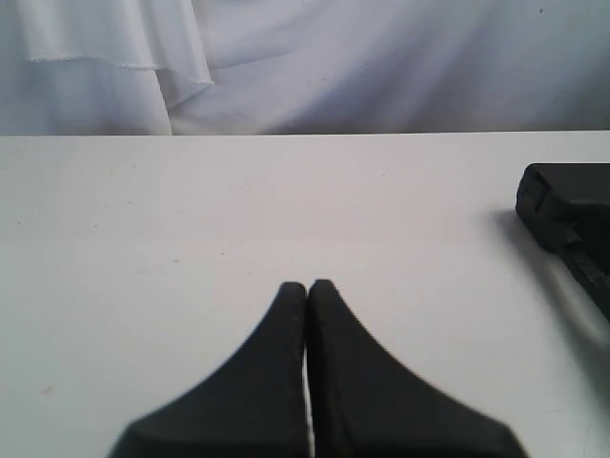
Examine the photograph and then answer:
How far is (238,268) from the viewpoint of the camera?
422mm

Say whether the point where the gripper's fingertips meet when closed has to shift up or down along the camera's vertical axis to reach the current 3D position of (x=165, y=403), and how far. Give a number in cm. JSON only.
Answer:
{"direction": "down", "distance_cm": 9.5}

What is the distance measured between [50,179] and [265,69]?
0.424 metres

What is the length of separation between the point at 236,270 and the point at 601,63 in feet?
2.476

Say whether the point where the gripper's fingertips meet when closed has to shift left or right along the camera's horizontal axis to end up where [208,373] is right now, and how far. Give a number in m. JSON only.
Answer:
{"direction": "left", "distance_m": 0.067}

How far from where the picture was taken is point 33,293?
1.322 ft

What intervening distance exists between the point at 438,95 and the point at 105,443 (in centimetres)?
76.9

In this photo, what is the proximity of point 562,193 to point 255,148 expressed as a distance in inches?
14.99

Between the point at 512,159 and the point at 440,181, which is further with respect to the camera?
the point at 512,159

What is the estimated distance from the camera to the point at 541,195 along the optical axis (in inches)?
16.63

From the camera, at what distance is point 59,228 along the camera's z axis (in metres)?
0.489

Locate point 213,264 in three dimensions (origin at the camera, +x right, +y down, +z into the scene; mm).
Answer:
(-82, 52, 428)

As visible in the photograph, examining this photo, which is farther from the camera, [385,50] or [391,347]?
[385,50]

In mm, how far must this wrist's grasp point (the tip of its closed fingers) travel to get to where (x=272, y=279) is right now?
292

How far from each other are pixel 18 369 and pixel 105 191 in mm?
258

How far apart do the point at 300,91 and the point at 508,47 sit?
36.6 cm

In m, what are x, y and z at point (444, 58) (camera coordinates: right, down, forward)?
(0.248, -0.261, 0.828)

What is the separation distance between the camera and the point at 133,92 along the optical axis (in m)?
0.819

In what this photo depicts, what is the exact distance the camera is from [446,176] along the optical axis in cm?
55.9

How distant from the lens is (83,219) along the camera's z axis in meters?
0.500

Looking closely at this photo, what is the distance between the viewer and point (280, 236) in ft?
1.519

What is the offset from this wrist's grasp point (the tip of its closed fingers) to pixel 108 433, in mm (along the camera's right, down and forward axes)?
(-121, 106, 171)

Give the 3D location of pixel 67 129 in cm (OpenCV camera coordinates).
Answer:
(-43.7, -14.5, 87.6)

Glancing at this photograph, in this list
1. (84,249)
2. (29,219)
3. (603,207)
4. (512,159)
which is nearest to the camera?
(603,207)

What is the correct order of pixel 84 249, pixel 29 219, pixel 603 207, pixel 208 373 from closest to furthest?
pixel 208 373 → pixel 603 207 → pixel 84 249 → pixel 29 219

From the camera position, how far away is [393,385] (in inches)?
2.76

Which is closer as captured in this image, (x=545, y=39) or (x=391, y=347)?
(x=391, y=347)
